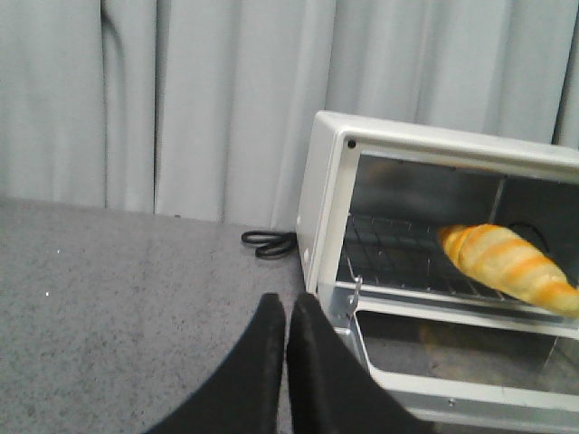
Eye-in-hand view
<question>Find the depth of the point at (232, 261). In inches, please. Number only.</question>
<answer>22.5</answer>
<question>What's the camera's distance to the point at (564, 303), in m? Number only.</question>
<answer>0.386</answer>
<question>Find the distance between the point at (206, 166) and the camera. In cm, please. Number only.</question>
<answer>69.0</answer>
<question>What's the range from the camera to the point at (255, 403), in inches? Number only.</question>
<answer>2.6</answer>
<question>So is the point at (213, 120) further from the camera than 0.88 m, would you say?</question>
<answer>no</answer>
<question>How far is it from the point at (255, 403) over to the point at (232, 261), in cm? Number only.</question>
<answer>51.1</answer>
